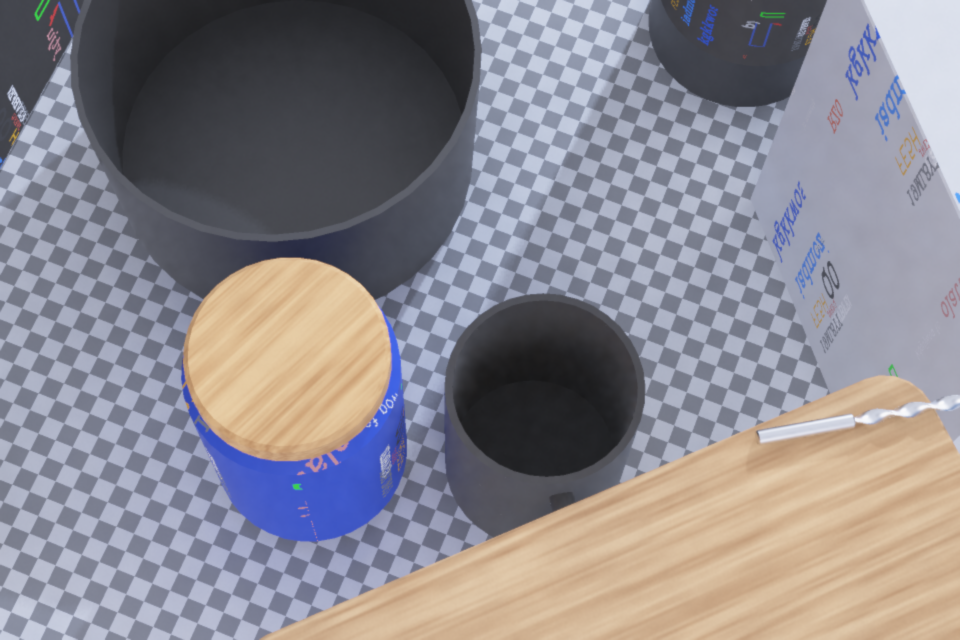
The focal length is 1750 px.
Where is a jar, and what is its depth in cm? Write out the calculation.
Pixel: (297, 397)
Edges: (187, 408), (402, 391)
Size in the image = √((402 - 187)² + (408 - 391)²) = 216 px
Physical size ≈ 8.0 cm
Distance from the camera = focal length × physical size / size in the image = 1750 × 8.0 / 216 = 64.8 cm
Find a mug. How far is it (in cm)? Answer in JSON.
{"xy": [538, 409], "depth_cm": 76.6}
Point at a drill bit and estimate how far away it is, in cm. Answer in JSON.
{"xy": [851, 420], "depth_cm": 50.7}
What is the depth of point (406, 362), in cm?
77.7
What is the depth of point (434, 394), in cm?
77.2
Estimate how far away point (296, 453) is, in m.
0.629
